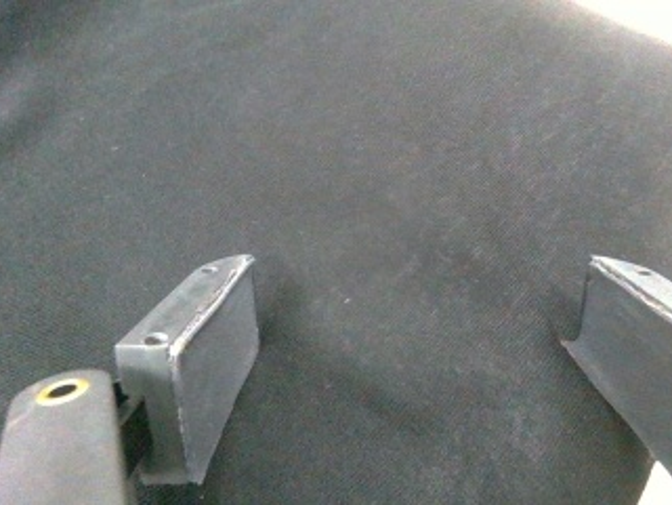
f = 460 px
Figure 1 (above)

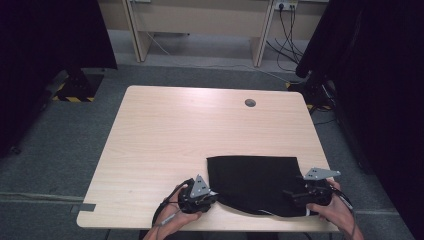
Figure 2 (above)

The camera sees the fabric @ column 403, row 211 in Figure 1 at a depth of one hundred thirty-nine millimetres.
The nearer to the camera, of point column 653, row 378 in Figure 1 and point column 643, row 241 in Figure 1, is point column 653, row 378 in Figure 1.
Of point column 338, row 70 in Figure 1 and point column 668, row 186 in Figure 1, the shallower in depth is point column 668, row 186 in Figure 1.
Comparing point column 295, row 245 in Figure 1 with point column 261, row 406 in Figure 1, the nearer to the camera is point column 261, row 406 in Figure 1.
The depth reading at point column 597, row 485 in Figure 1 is eighty-four millimetres.
